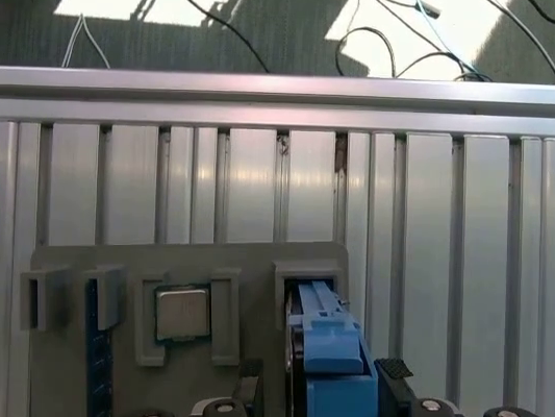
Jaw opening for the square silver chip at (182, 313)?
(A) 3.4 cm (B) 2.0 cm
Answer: A
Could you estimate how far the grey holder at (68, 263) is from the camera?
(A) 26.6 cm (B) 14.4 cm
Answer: A
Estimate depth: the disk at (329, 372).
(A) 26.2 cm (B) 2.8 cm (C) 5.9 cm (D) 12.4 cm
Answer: D
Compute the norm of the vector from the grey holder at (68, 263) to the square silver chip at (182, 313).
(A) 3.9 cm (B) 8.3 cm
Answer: B
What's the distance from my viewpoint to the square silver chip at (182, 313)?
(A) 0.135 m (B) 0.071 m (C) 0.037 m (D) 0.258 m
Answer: D
